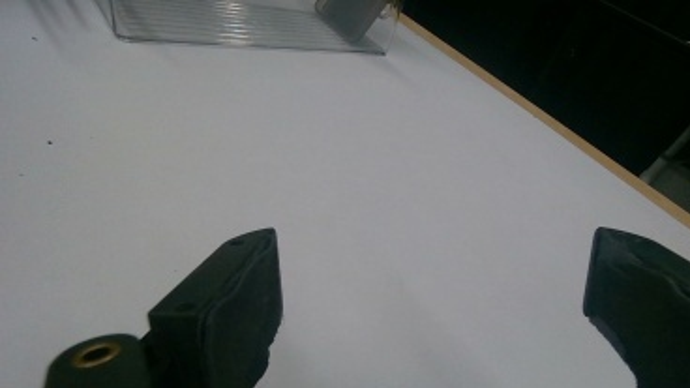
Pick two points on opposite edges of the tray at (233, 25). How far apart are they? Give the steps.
Real span ≈ 25.5 cm
Edge pixels: (111, 27), (392, 27)
Span in pixels = 392 - 111 = 281 px
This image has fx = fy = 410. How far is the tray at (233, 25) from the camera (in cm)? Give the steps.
Depth = focal length · real span / span in pixels = 410 · 25.5 / 281 = 37.2 cm
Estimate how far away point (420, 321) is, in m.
0.194
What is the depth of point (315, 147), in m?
0.269
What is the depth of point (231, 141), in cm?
24.3
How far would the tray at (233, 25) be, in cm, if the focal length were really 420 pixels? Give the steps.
Depth = focal length · real span / span in pixels = 420 · 25.5 / 281 = 38.1 cm
